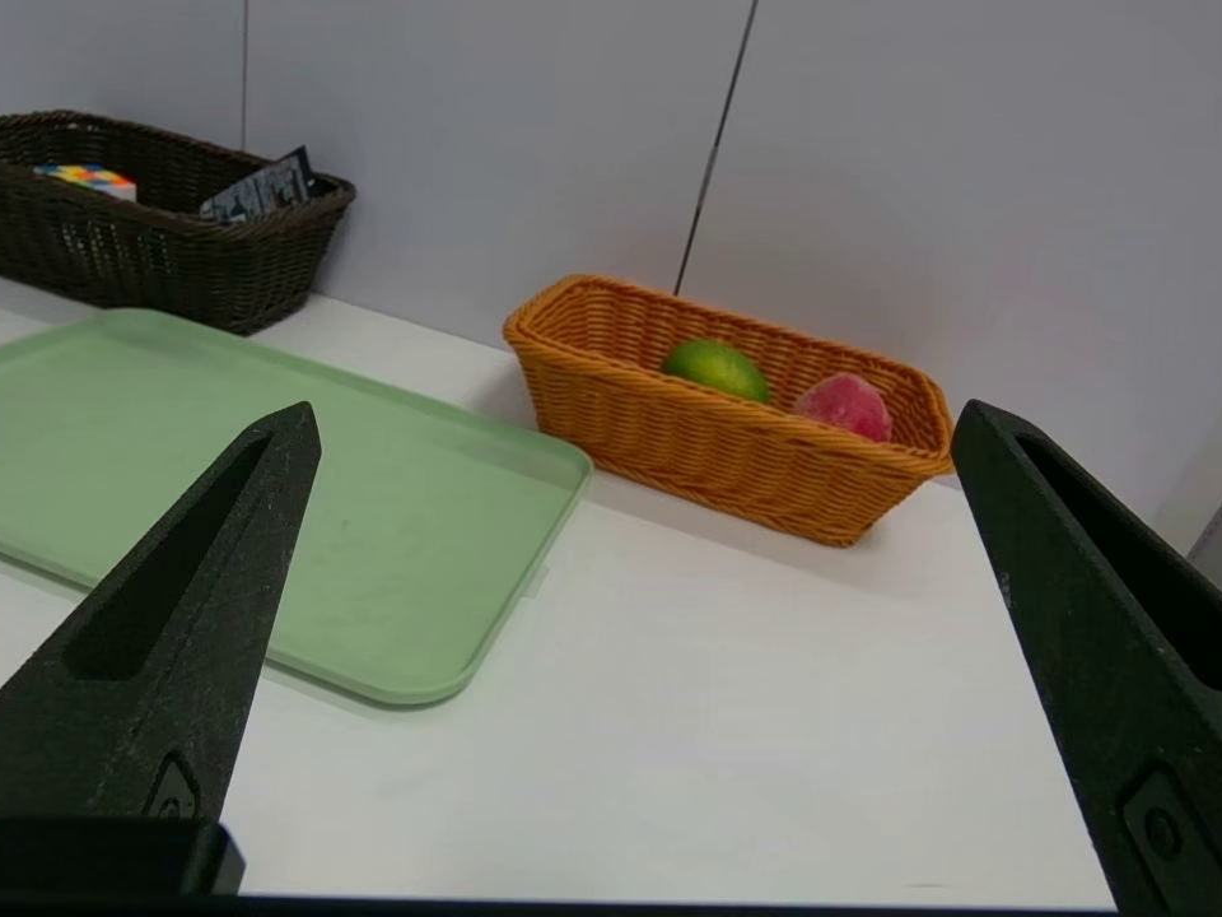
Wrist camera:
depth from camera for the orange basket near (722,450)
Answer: Approximately 515 millimeters
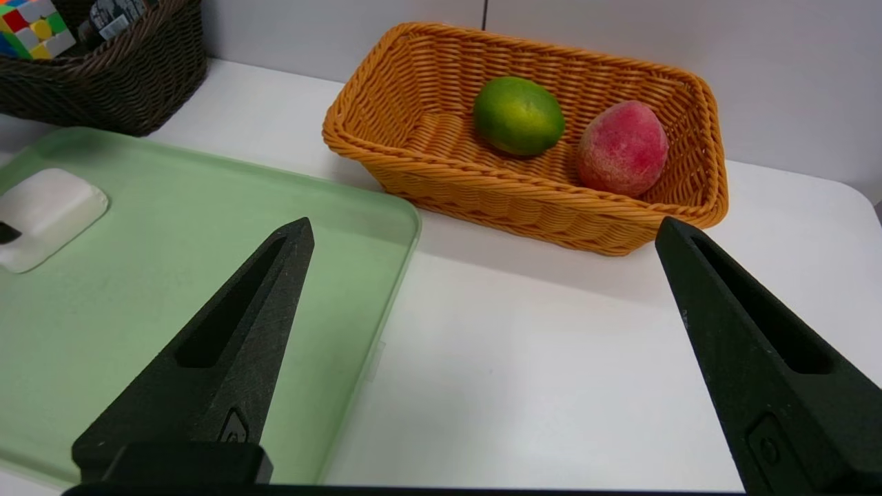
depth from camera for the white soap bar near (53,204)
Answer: Approximately 347 millimeters
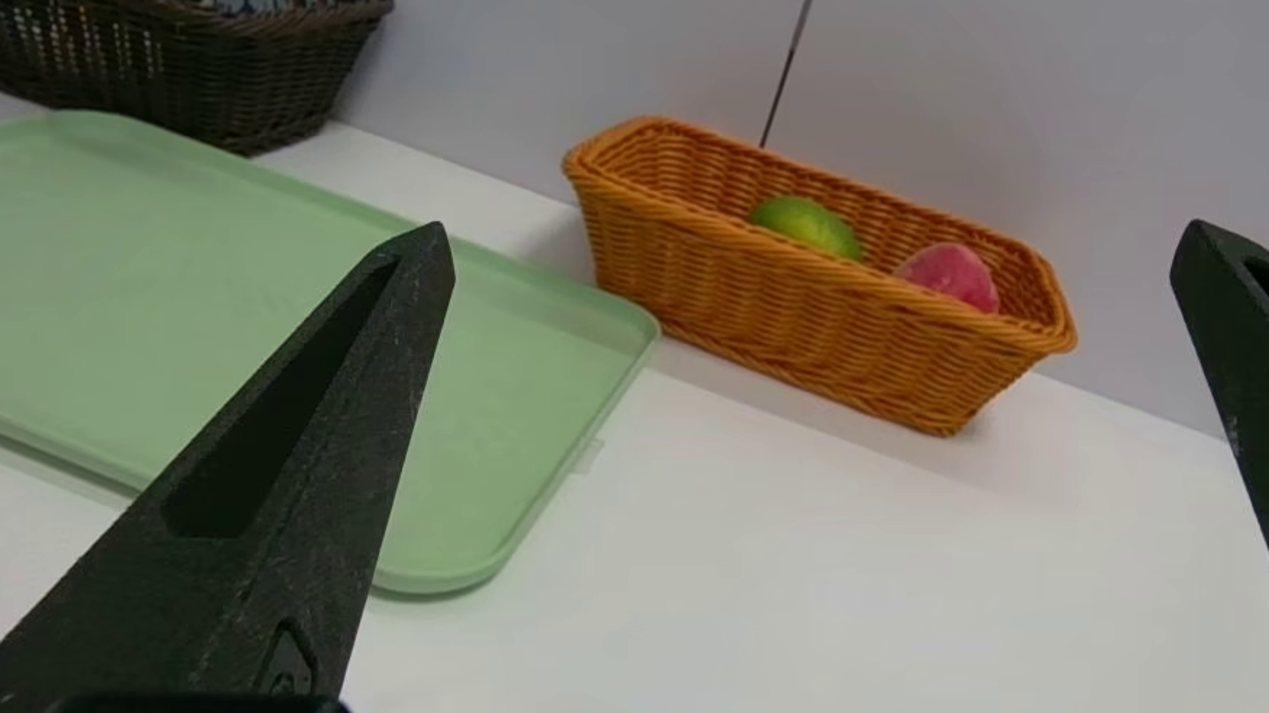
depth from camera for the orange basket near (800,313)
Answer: Approximately 505 millimeters
